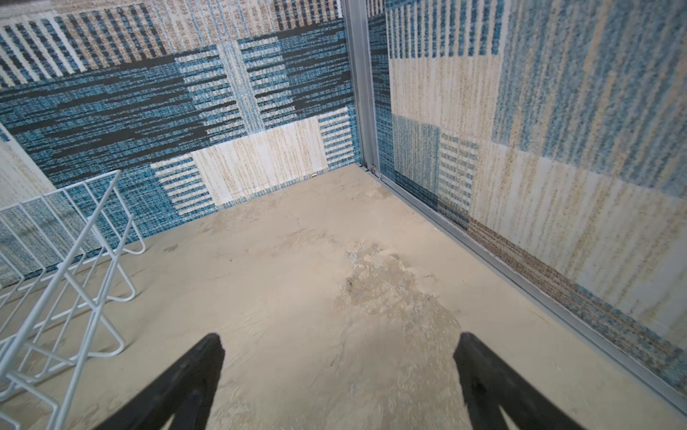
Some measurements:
lens-to-point (483, 181) distance:
12.2 in
point (376, 299) observed depth:
10.2 in
closer: point (182, 240) or point (284, 109):
point (182, 240)
